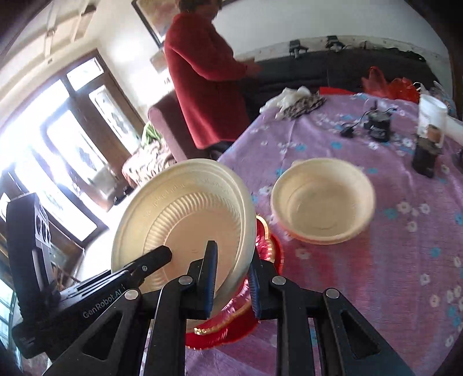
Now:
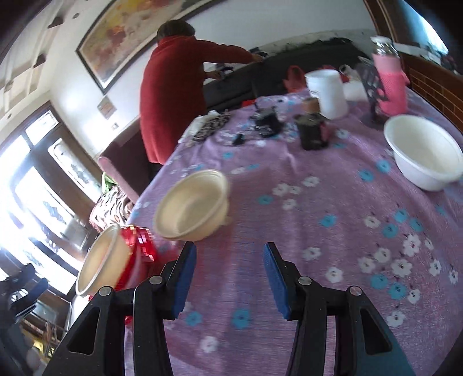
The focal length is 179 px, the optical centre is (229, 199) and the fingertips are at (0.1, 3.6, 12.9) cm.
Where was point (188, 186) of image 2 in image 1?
[307, 171]
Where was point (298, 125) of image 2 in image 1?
[418, 146]
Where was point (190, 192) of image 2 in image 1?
[307, 178]
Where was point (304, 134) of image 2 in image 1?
[421, 157]
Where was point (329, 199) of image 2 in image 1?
[437, 231]
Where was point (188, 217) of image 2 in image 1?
[303, 208]
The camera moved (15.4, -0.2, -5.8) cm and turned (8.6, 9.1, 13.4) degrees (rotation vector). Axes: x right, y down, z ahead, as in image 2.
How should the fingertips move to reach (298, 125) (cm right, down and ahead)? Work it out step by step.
Match in image 1: (418, 146)
Lens distortion: too large to triangulate
Depth ≈ 28.1 cm
Right of the camera ≈ 12.4 cm
Down from the camera ≈ -13.2 cm
Offset = (right, down, depth) - fingertips = (12.4, -13.2, 28.1) - (0.1, 3.6, 12.9) = (12.3, -16.8, 15.2) cm
Between the fingers? no
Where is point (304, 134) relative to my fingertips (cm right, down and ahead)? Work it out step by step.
Match in image 1: (421, 157)
Lens distortion: too large to triangulate
Depth ≈ 28.1 cm
Right of the camera ≈ 13.3 cm
Down from the camera ≈ -11.6 cm
Offset = (right, down, depth) - fingertips = (13.3, -11.6, 28.1) - (0.1, 3.6, 12.9) = (13.2, -15.2, 15.2) cm
Between the fingers? no
